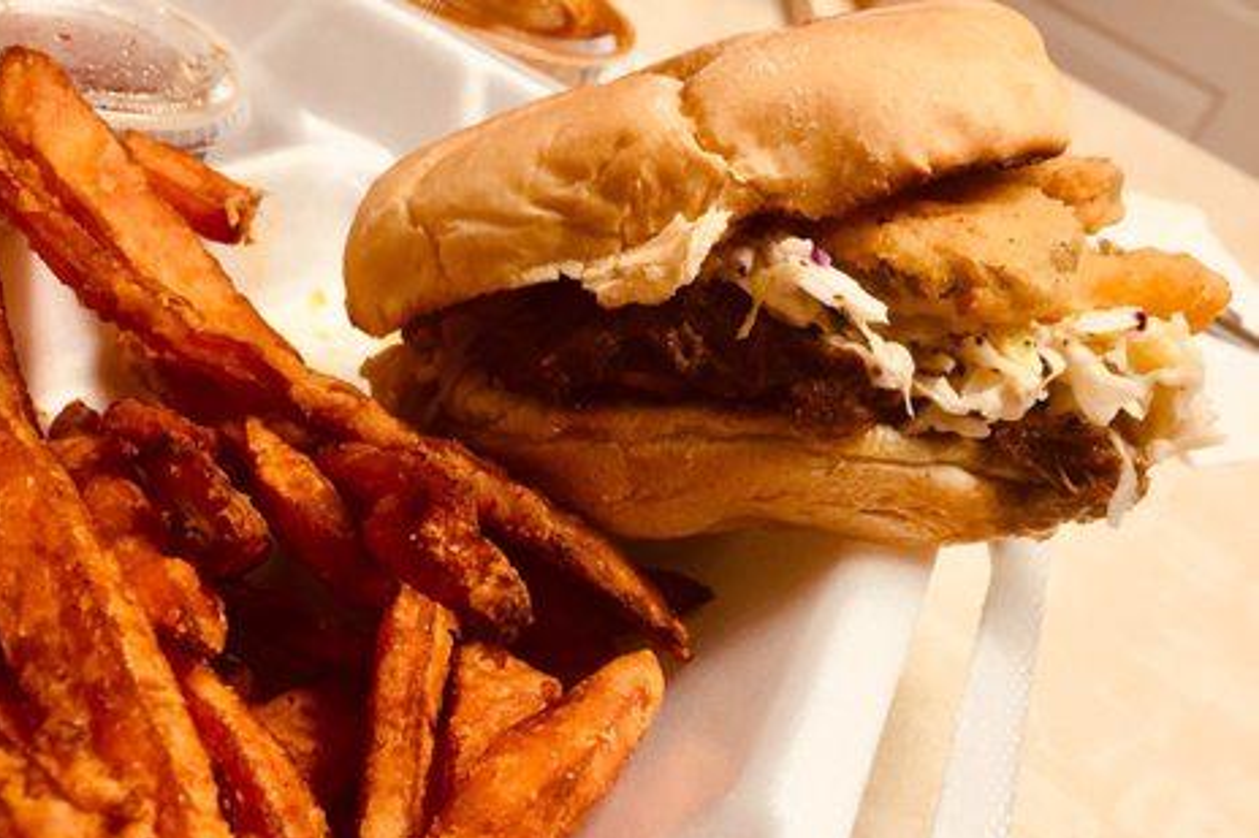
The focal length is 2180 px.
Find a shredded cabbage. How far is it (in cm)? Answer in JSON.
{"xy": [997, 367], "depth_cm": 29.8}
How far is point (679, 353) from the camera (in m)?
0.300
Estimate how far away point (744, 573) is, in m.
0.319
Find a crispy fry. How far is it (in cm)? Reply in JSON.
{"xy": [212, 305], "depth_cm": 28.8}
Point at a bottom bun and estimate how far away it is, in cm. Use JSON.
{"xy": [725, 467], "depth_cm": 30.4}
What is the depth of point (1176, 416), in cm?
31.1
